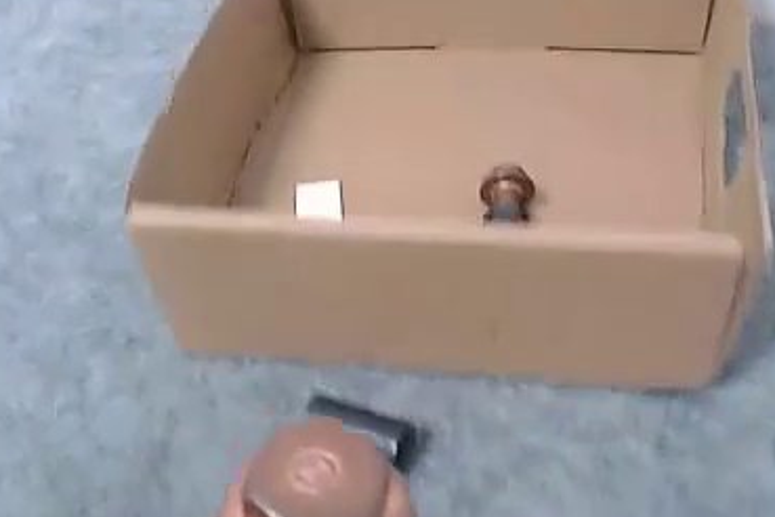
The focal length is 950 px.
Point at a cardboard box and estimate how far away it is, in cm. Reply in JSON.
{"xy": [391, 51], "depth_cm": 43.4}
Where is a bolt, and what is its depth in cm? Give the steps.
Position in the image: (507, 192)
Opposite edges: (479, 193), (534, 193)
Span in the image = 534 - 479 = 55 px
Real span: about 2.0 cm
Distance from the camera = focal length * real span / span in the image = 950 * 2.0 / 55 = 34.5 cm
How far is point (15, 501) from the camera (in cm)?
31.9
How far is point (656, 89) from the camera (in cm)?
39.6
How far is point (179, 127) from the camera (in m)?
0.34
